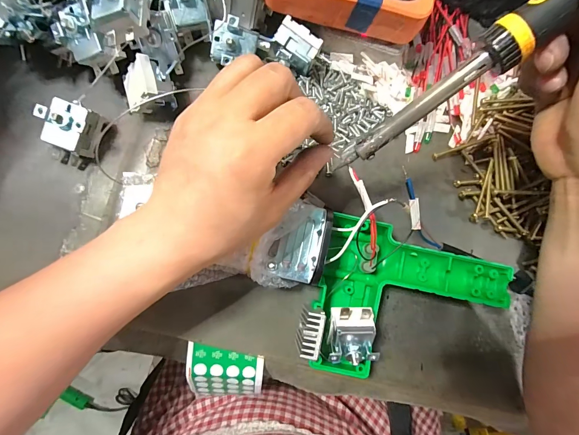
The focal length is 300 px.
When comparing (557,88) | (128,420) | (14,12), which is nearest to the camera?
(557,88)

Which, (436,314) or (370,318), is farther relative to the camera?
(436,314)

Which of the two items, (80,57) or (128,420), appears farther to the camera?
(128,420)

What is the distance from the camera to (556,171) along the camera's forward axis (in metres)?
0.169

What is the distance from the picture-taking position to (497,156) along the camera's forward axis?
0.267m

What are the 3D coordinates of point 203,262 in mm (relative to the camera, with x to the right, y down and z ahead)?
(-46, 24, 162)

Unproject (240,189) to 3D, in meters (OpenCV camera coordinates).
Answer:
(-0.024, -0.013, 0.144)

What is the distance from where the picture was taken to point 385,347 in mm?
251

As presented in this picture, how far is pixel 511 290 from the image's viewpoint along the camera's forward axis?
10.37 inches

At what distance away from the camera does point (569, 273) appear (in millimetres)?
173

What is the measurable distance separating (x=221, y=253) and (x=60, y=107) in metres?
0.176

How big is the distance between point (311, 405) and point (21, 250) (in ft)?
0.998

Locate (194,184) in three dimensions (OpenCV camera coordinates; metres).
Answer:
(-0.045, -0.016, 0.146)

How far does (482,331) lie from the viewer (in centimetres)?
25.8

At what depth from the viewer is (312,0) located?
225 millimetres

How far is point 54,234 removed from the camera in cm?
24.3

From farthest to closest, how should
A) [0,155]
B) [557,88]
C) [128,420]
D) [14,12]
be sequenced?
[128,420] → [0,155] → [14,12] → [557,88]

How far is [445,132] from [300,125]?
196 millimetres

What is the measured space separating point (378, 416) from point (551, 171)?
0.323 meters

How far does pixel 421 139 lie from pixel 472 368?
20.8cm

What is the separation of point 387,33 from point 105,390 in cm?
112.6

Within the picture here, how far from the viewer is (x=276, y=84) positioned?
5.96 inches

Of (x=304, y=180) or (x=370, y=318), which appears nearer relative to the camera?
(x=304, y=180)
